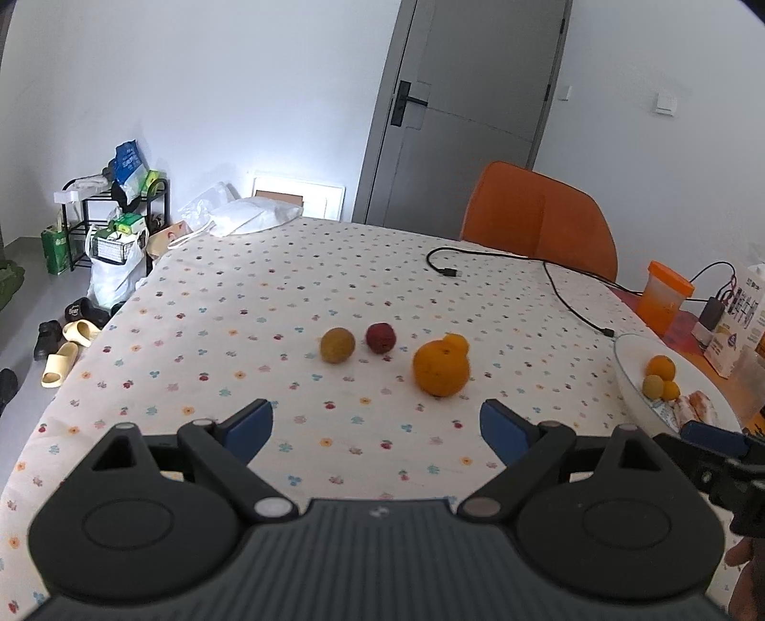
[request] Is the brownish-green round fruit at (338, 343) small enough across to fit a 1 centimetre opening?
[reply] Nope
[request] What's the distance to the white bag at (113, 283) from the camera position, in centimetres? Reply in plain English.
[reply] Relative to the camera, the white bag at (113, 283) sits at a depth of 126 centimetres.
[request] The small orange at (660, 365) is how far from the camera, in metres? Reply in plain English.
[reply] The small orange at (660, 365) has a depth from the camera of 0.31 metres.
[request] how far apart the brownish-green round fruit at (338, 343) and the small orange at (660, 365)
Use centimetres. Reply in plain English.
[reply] The distance of the brownish-green round fruit at (338, 343) from the small orange at (660, 365) is about 36 centimetres.
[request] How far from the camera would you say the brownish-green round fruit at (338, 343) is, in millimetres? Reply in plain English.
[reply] The brownish-green round fruit at (338, 343) appears at a camera distance of 259 millimetres.
